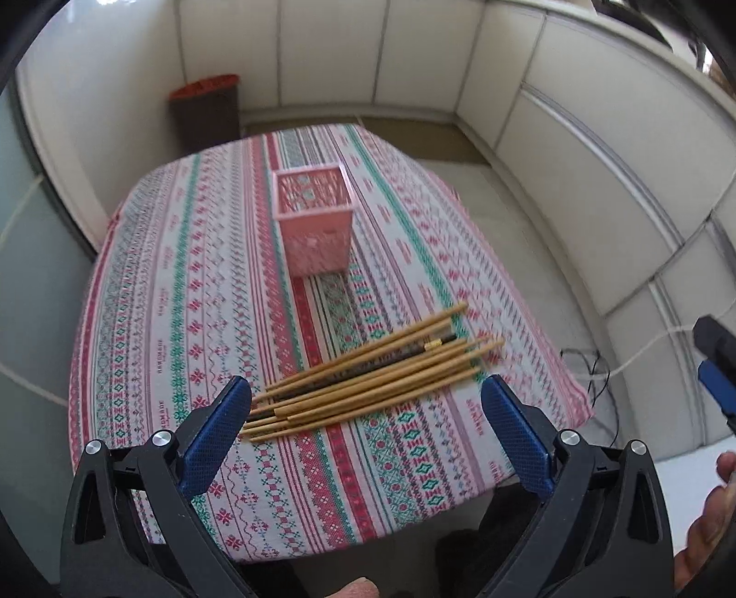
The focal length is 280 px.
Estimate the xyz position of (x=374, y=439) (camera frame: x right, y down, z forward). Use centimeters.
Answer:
(0.5, 12.5, 23.5)

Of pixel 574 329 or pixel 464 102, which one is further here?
pixel 464 102

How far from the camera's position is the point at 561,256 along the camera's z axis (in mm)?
730

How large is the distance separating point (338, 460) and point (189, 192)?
44.9cm

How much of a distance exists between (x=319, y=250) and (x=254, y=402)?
0.533ft

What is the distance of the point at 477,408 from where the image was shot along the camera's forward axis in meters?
0.258

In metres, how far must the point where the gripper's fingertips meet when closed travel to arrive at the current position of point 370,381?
0.131

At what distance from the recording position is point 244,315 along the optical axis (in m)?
0.284

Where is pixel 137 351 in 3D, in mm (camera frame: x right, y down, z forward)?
(-263, 58, 241)

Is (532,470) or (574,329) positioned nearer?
(532,470)

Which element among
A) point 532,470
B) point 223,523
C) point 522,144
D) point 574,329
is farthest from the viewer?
point 522,144

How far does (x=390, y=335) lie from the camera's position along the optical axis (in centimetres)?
28.5

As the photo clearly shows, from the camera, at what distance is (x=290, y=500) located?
19.5 cm

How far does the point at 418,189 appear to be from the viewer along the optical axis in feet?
1.402

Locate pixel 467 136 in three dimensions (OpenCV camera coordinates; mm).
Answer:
(470, -781, 1127)

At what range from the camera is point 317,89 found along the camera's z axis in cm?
93.0

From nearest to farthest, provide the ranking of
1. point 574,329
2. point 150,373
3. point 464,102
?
point 150,373 → point 574,329 → point 464,102

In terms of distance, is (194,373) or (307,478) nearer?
(307,478)

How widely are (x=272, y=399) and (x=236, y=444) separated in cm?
5.7

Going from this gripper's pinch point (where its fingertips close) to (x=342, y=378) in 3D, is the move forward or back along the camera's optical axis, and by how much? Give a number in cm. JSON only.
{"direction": "forward", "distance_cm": 13.0}

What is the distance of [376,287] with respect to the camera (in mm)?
320

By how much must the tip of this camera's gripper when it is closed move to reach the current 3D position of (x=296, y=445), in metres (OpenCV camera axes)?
(-0.063, 0.094, 0.094)

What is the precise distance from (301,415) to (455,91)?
4.582 feet

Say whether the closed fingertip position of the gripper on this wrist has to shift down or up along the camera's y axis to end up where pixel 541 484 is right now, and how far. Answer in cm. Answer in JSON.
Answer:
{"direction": "down", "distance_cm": 1.8}

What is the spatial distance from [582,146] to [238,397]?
88.5cm

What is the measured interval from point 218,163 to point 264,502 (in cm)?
51.2

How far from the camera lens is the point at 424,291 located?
324mm
